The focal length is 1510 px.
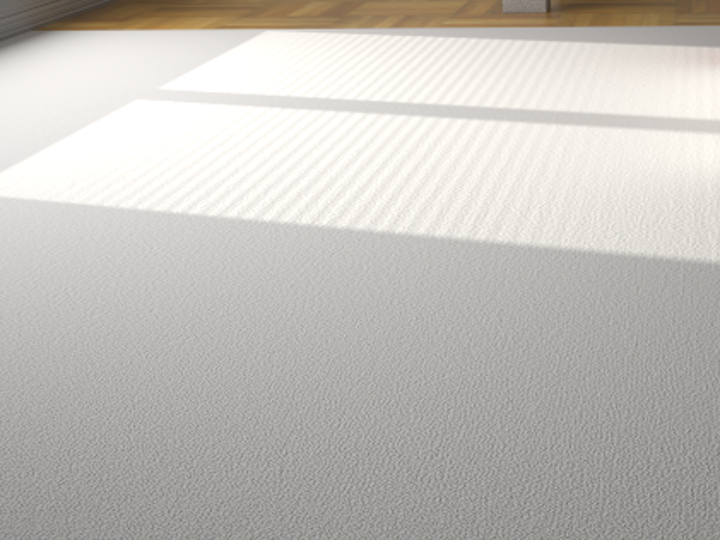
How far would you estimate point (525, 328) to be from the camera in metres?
2.77

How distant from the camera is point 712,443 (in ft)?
7.41

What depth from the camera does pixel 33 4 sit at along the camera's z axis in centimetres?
679

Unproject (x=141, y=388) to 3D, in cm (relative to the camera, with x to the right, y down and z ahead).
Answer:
(-36, 19, 261)

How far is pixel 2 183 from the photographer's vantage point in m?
4.04

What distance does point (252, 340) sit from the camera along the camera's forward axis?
280cm

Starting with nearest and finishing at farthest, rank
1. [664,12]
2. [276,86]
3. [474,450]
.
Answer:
[474,450] → [276,86] → [664,12]

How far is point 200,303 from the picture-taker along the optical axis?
3013 millimetres

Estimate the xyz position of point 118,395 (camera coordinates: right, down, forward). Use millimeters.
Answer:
(-388, 197, 2585)

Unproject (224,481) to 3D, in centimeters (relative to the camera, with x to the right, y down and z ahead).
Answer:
(-19, 29, 225)

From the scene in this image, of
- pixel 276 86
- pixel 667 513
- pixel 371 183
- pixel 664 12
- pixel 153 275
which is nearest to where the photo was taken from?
pixel 667 513

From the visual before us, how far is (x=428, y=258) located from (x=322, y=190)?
0.67 metres

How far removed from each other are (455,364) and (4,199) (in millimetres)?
1670

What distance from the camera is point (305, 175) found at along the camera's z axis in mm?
3969

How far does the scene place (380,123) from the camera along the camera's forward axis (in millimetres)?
4538

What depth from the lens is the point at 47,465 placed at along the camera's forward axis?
92.2 inches

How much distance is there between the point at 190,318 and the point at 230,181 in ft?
3.46

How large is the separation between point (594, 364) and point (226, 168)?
1.73 meters

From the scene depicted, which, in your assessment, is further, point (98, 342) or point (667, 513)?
point (98, 342)

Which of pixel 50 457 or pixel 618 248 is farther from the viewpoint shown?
pixel 618 248

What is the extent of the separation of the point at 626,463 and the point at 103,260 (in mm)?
1477

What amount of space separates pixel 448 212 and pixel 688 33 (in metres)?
2.79
